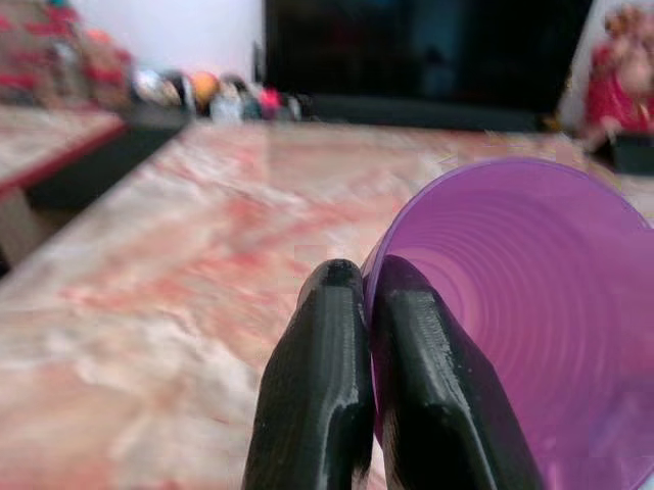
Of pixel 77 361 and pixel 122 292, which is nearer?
pixel 77 361

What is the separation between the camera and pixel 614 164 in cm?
69.3

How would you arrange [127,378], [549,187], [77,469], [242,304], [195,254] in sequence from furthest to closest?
1. [195,254]
2. [242,304]
3. [127,378]
4. [77,469]
5. [549,187]

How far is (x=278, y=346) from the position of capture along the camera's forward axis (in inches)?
2.79

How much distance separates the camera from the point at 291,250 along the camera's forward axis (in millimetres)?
426

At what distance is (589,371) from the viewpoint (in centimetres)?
11.5

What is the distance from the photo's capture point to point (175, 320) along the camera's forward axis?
329 mm

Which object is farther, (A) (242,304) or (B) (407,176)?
(B) (407,176)

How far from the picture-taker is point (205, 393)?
0.269m

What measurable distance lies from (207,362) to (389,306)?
0.250 meters

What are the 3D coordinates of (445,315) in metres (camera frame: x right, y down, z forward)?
(0.019, 0.012, 0.068)

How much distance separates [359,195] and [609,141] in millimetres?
489

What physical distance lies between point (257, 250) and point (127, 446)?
0.725 ft

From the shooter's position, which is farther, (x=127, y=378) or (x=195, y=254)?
(x=195, y=254)

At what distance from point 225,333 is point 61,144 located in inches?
22.47

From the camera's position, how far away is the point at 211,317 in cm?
33.3

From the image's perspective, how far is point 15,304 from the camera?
0.337 m

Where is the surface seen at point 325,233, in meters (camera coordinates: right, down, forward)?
(-0.005, -0.012, 0.459)

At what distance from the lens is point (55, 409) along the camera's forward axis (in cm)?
25.5

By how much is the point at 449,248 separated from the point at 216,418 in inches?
7.40

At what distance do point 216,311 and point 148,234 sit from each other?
15.9cm

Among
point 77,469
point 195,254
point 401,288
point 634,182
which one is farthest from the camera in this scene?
point 634,182

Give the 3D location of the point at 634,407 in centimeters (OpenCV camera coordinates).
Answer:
(7.7, 4.1, 10.4)
